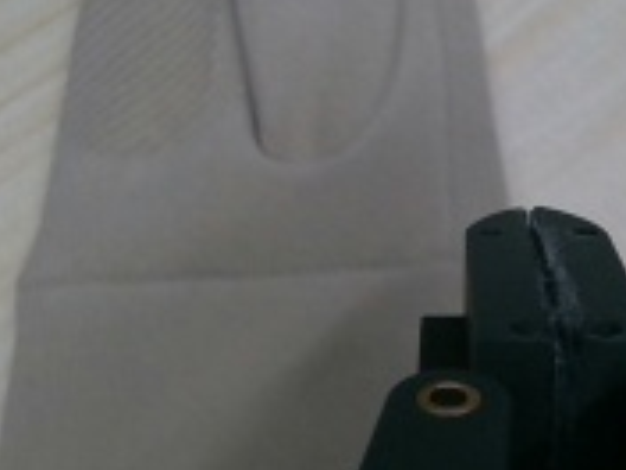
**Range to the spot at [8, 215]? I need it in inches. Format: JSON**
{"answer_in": 6.7}

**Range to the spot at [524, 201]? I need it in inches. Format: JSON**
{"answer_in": 6.0}

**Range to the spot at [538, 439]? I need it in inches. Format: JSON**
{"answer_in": 3.0}

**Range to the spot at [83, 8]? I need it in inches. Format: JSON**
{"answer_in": 7.6}

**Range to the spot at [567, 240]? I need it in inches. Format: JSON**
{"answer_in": 3.9}

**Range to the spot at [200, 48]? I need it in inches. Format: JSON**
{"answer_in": 7.2}

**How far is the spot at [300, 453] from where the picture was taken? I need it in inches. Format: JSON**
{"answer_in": 4.8}

